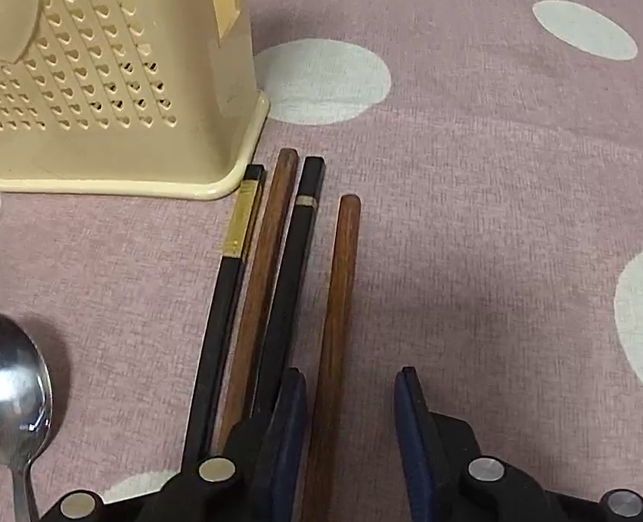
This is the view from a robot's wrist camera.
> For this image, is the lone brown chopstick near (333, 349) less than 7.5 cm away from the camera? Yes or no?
no
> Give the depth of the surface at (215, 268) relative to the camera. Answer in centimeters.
It's roughly 15.4 cm from the lens.
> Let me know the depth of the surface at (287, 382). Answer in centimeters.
The camera is 11.6 cm from the surface at (287, 382).
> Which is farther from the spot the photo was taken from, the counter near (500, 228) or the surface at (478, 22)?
The surface at (478, 22), by depth.
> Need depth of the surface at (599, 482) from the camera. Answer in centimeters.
Estimated at 10.8 cm.
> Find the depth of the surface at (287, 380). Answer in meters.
Around 0.117 m.
